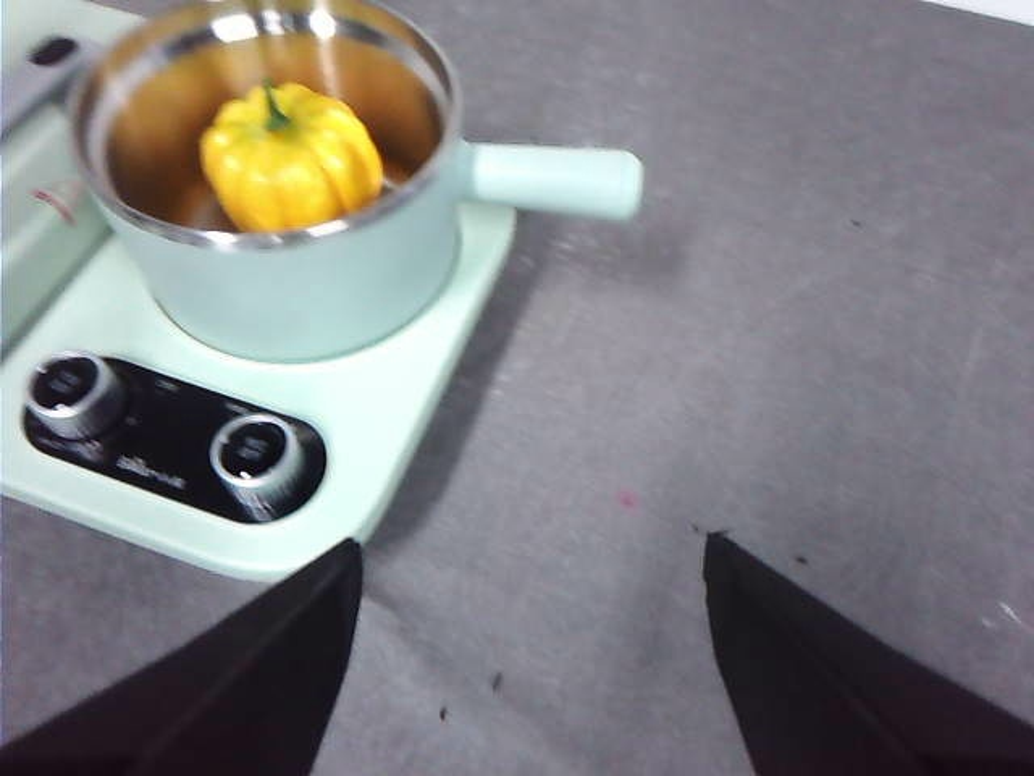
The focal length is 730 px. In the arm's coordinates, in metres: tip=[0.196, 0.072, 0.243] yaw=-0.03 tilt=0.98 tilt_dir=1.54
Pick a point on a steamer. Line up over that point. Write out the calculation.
Steamer: pixel (323, 267)
Spot straight below the gripper: (524, 761)
Gap right in the image ≈ -0.083 m
Gap up in the image ≈ 0.157 m
Image right, in the arm's axes = (cos(yaw), sin(yaw)) = (cos(-0.03), sin(-0.03)) = (1.000, -0.030)
Image up, in the arm's axes = (-sin(yaw), cos(yaw)) = (0.030, 1.000)
Move = gap right * image right + gap up * image up = -0.083 * (1.000, -0.030) + 0.157 * (0.030, 1.000) = (-0.078, 0.159) m
Goal = tip + move = (0.196, 0.072) + (-0.078, 0.159) = (0.118, 0.231) m
Length of the move = sqrt((-0.078)^2 + 0.159^2) = 0.177 m
Lined up before moving (within 0.02 m)? 0.177 >= 0.02, so no
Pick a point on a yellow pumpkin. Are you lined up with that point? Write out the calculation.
Yellow pumpkin: pixel (290, 156)
Spot straight below the gripper: (524, 761)
Gap right in the image ≈ -0.111 m
Gap up in the image ≈ 0.230 m
Image right, in the arm's axes = (cos(yaw), sin(yaw)) = (cos(-0.03), sin(-0.03)) = (1.000, -0.030)
Image up, in the arm's axes = (-sin(yaw), cos(yaw)) = (0.030, 1.000)
Move = gap right * image right + gap up * image up = -0.111 * (1.000, -0.030) + 0.230 * (0.030, 1.000) = (-0.104, 0.233) m
Goal = tip + move = (0.196, 0.072) + (-0.104, 0.233) = (0.092, 0.305) m
Length of the move = sqrt((-0.104)^2 + 0.233^2) = 0.255 m
Lined up (within 0.02 m)? 0.255 >= 0.02, so no
